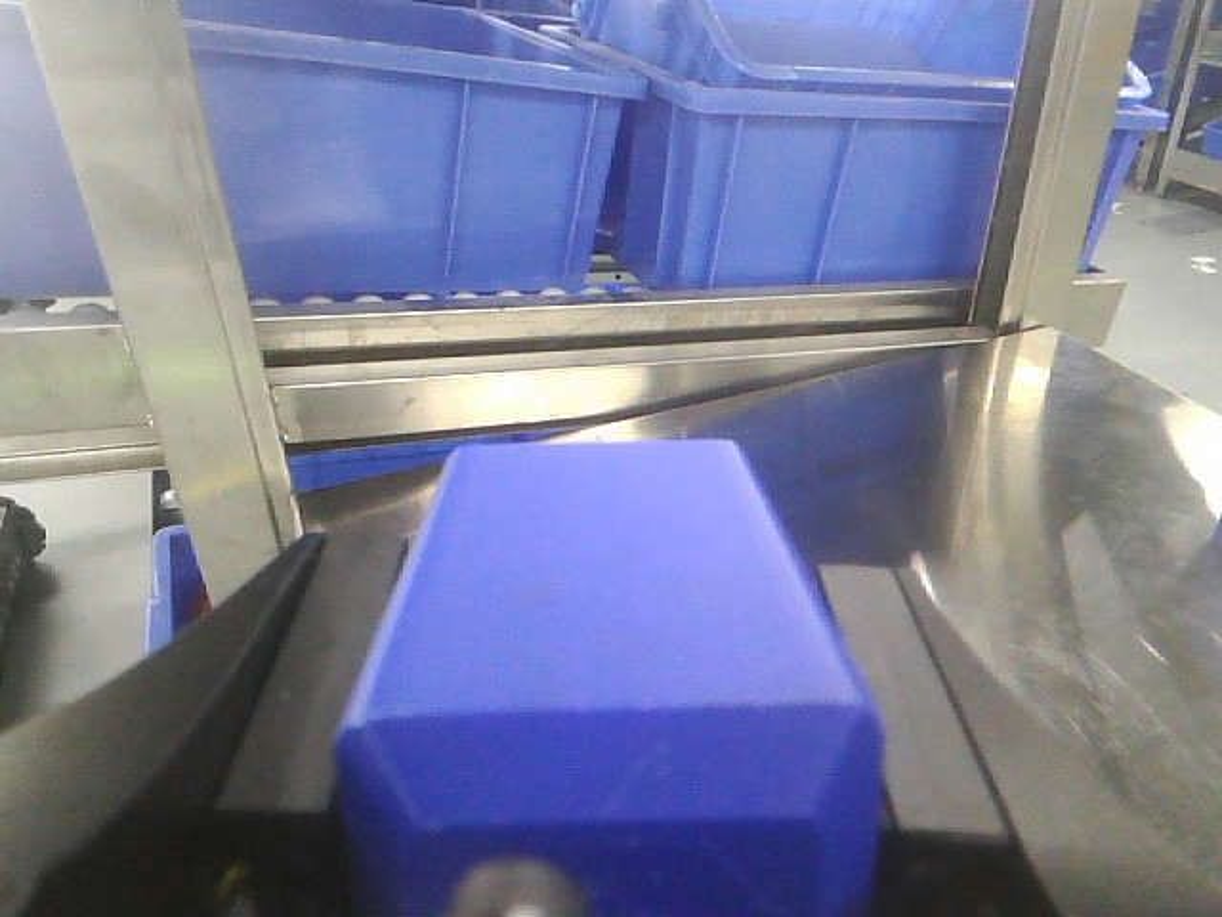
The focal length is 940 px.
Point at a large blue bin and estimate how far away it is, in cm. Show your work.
Position in the image: (608, 688)
Edge pixels: (359, 679), (860, 679)
Size in pixels = 860 - 359 = 501 px
Physical size ~ 3.9 cm
Distance = focal length * physical size / size in pixels = 940 * 3.9 / 501 = 7.3 cm
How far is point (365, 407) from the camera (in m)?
0.589
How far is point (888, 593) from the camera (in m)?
0.105
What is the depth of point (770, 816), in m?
0.067
